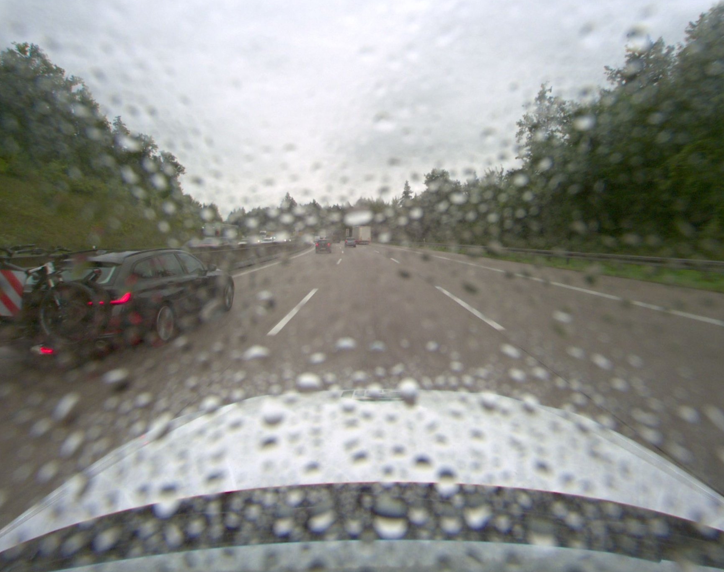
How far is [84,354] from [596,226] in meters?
27.5

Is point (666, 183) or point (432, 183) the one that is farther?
point (432, 183)

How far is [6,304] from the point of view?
3534 millimetres

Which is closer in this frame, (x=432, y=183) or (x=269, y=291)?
(x=269, y=291)

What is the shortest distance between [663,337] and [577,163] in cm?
1894

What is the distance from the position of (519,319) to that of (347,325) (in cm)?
315

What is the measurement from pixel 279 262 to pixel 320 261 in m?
2.73

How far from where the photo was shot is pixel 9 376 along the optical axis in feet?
12.3

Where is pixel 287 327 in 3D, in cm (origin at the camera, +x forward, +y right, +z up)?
(718, -129, -67)

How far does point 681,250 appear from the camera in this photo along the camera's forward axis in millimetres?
17024

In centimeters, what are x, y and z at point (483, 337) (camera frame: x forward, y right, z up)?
(608, 179, -73)

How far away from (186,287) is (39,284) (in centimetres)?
319

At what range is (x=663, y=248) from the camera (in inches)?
713

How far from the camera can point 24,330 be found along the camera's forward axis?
12.2 feet

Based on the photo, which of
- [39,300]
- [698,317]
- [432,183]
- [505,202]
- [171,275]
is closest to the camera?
[39,300]

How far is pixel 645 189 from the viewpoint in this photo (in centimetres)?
1895

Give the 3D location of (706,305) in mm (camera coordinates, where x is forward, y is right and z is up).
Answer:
(8515, 7236, -381)

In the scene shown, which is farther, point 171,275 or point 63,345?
point 171,275

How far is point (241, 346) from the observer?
6.13m

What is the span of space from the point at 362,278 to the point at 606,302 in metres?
8.34

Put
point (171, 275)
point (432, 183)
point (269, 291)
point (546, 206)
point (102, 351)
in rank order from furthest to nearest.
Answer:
point (432, 183)
point (546, 206)
point (269, 291)
point (171, 275)
point (102, 351)

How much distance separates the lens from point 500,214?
3751 cm

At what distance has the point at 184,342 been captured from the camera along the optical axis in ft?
20.6
